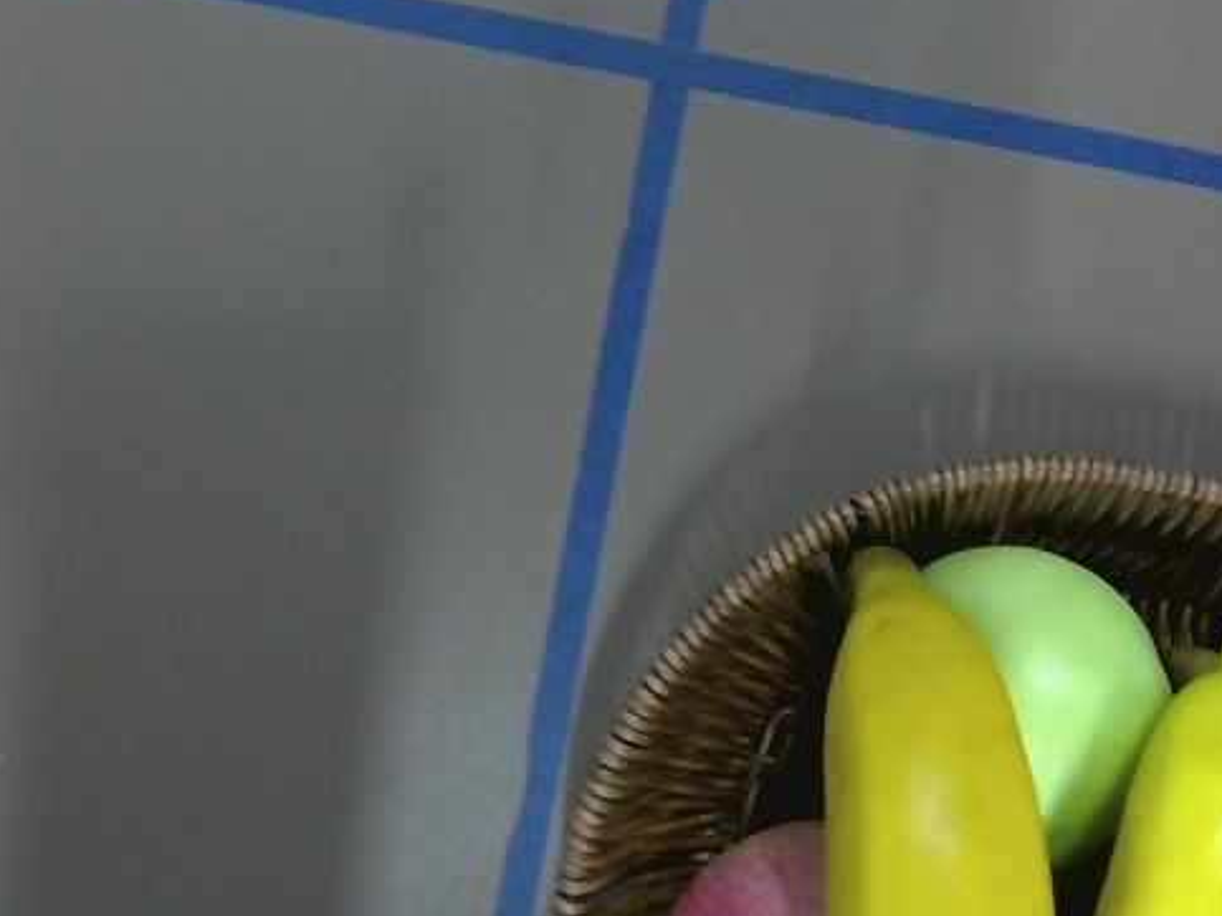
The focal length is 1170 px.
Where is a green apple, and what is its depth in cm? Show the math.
Position in the image: (1048, 694)
Edge pixels: (1009, 546), (1123, 795)
Apparent size = √((1123 − 1009)² + (795 − 546)²) = 274 px
True size ≈ 5.2 cm
Depth = focal length × true size / apparent size = 1170 × 5.2 / 274 = 22.2 cm
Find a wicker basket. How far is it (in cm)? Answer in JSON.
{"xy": [707, 694], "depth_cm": 27.4}
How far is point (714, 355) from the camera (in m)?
0.304
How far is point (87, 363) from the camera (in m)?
0.290
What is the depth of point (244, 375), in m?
0.294
